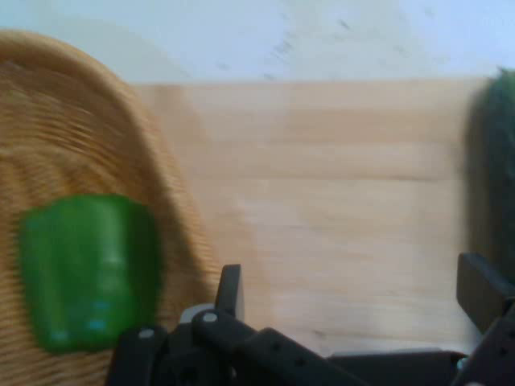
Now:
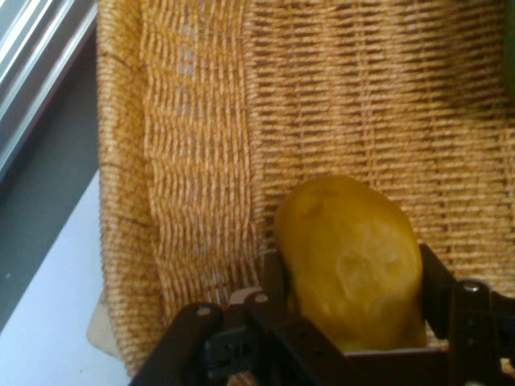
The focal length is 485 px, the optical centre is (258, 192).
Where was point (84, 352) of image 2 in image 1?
out of view
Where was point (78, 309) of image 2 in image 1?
out of view
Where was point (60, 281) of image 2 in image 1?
out of view
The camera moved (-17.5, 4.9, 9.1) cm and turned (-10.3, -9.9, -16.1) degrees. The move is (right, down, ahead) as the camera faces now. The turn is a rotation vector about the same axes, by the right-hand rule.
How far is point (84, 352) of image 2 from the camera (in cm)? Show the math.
In image 1: out of view, so can't triangulate
Estimated depth ≈ 24.5 cm
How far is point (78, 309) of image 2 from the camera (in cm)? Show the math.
In image 1: out of view, so can't triangulate
Estimated depth ≈ 25.0 cm
